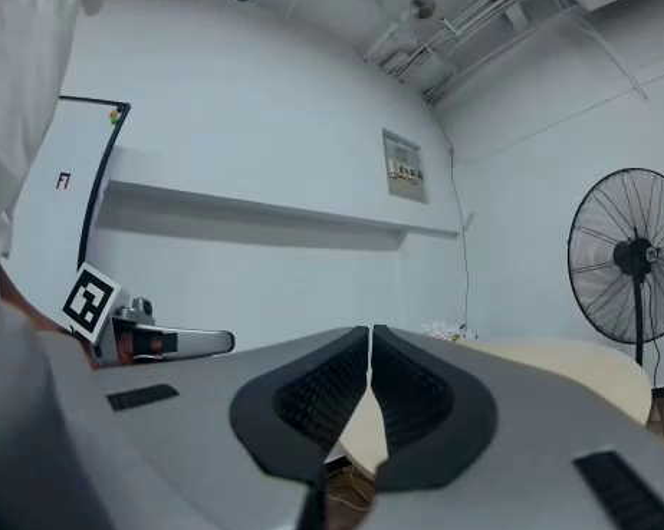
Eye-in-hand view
Seen from the camera, the spot at pixel column 520, row 310 lies at a depth of 1348 millimeters.
The spot at pixel column 512, row 142 appears at a camera distance of 1241 millimeters.
From the lens, the spot at pixel column 526, row 112 is about 1063 millimeters away.
The range from the camera to the spot at pixel column 289, row 336 is 1094 millimeters.
The estimated depth of the spot at pixel column 500, row 58 from the camera is 1082 millimeters.
